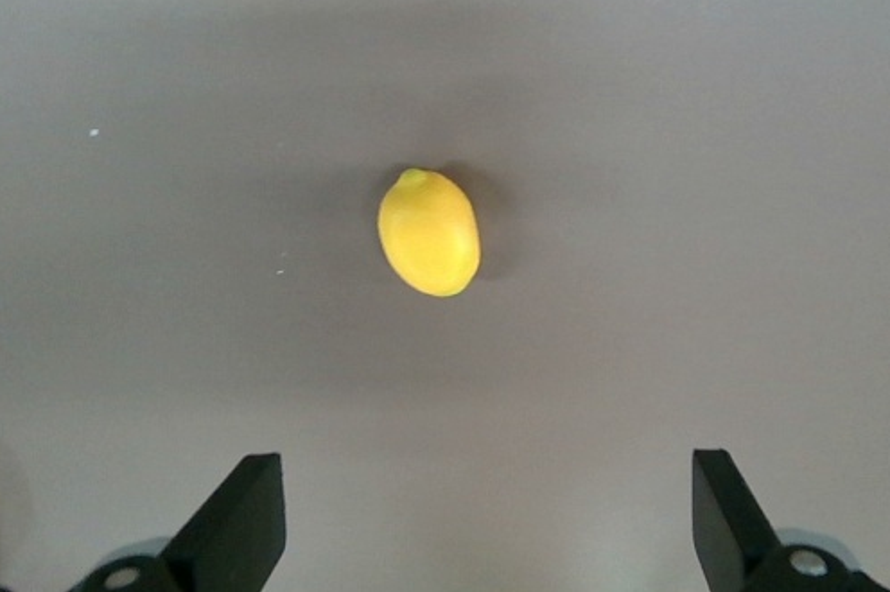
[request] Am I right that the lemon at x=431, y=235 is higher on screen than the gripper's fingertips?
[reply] Yes.
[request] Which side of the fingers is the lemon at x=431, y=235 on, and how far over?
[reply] Left by 5.2 centimetres.
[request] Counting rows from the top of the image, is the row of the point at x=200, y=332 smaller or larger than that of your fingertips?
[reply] Smaller.
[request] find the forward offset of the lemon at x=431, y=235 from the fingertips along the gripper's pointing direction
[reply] About 28.5 centimetres.
